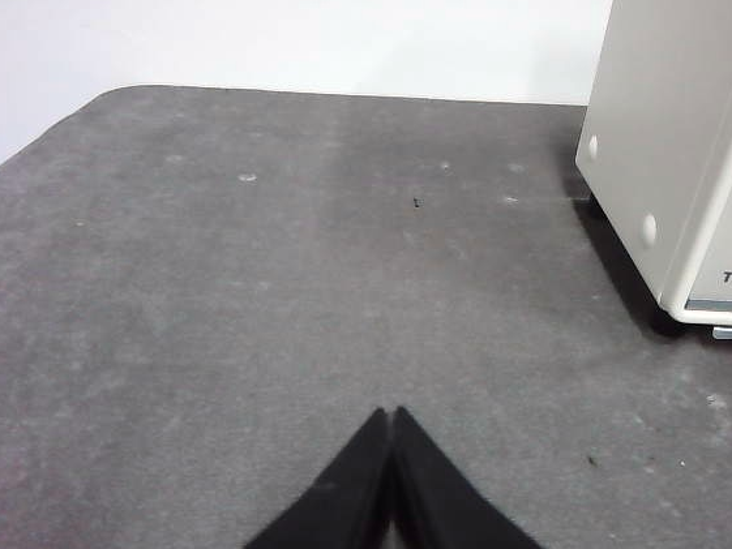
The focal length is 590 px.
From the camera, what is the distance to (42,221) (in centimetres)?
44.1

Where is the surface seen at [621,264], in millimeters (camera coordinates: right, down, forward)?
(178, -7, 406)

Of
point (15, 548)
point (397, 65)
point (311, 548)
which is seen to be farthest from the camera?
point (397, 65)

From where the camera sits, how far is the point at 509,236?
43.6 cm

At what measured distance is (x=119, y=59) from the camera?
707mm

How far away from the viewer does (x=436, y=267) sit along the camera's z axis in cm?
39.7

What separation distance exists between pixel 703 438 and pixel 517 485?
3.87 inches

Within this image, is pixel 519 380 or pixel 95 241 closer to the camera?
pixel 519 380

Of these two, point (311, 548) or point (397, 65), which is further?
point (397, 65)

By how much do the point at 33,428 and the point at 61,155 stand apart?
1.120 ft

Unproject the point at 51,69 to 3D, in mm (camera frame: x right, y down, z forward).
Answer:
(-367, -240, 716)

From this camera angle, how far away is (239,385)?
0.301 m

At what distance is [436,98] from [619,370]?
48.6 cm

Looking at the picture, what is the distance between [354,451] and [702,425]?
0.248 m

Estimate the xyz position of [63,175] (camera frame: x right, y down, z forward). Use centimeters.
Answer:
(-25.1, -8.2, 50.8)

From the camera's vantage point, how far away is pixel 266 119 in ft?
2.103

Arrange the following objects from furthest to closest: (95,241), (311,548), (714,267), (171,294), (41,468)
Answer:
(95,241) > (171,294) > (714,267) > (41,468) > (311,548)

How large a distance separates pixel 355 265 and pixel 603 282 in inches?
6.49

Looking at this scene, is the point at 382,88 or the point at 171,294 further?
the point at 382,88

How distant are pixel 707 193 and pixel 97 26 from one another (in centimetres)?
66.7

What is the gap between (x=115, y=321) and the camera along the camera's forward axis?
1.125ft

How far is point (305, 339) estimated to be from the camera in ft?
1.089

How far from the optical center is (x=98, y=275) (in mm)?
382
